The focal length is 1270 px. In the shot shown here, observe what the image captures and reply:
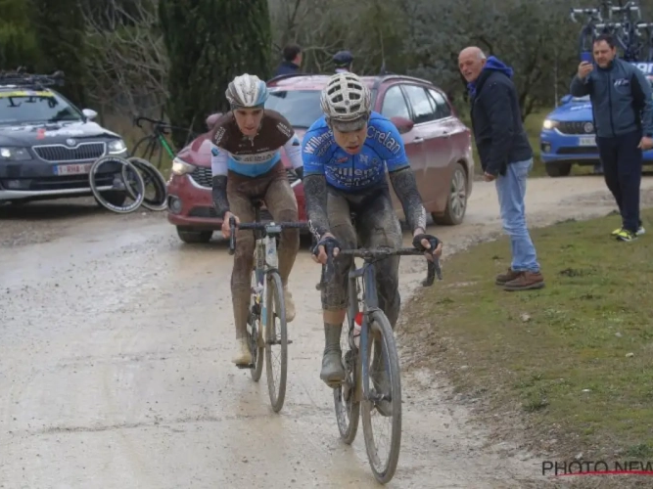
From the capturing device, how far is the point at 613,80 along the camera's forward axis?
12.5 metres

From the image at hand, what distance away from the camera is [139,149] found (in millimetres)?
23387

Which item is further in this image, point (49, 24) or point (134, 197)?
point (49, 24)

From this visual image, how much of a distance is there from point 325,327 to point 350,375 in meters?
0.34

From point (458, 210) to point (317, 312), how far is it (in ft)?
19.0

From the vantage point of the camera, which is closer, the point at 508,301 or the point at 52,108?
the point at 508,301

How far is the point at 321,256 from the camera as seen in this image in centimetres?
606

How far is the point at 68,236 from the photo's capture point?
1590 centimetres

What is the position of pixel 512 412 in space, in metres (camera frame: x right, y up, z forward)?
(1.05, -0.95, 7.15)

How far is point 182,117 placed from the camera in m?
22.4

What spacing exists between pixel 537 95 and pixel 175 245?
21.4m

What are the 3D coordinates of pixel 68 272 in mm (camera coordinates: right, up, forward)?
(-2658, -287, 13036)

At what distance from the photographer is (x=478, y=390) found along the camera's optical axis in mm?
7696

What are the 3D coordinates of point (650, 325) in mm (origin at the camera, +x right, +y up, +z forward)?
(2224, -554, 8706)

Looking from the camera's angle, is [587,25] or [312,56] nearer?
[587,25]

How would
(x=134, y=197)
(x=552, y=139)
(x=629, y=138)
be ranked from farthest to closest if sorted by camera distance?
(x=552, y=139), (x=134, y=197), (x=629, y=138)

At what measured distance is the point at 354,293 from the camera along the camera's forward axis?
21.7ft

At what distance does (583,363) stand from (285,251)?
2.10 metres

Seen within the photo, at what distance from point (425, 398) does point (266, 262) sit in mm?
1288

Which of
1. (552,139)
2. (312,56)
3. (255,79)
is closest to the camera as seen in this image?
(255,79)

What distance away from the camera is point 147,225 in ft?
54.4

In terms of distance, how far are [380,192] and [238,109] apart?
1.48m

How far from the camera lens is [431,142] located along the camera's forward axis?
15126mm
